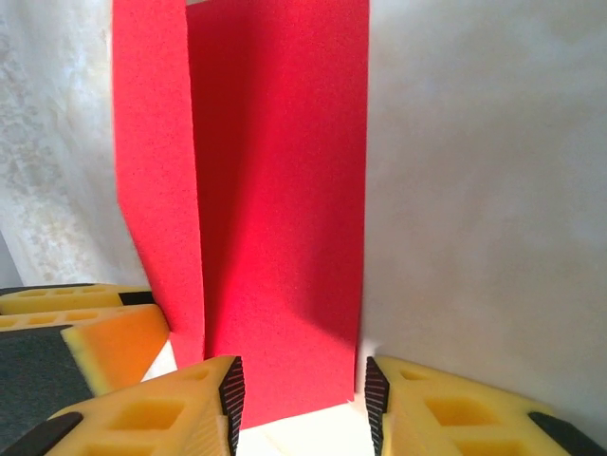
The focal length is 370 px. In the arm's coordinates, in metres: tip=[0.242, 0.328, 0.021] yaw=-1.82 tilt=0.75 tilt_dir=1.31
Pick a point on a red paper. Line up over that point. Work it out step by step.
Red paper: at (279, 66)
Spot straight below the gripper: (332, 351)
Gap right in the picture ~ -0.017 m
Gap up in the picture ~ 0.070 m
Picture right, in the arm's axes = (cos(yaw), sin(yaw)) = (cos(-1.82), sin(-1.82)) = (-0.247, -0.969)
Picture up, in the arm's axes = (-sin(yaw), cos(yaw)) = (0.969, -0.247)
Move = gap right * picture right + gap up * picture up = -0.017 * (-0.247, -0.969) + 0.070 * (0.969, -0.247) = (0.072, -0.001) m
New position = tip + move = (0.242, 0.328) + (0.072, -0.001) = (0.314, 0.327) m
Length of the move = sqrt(0.072**2 + (-0.001)**2) = 0.072 m
Lined up to begin with (within 0.02 m)? 0.072 >= 0.02, so no
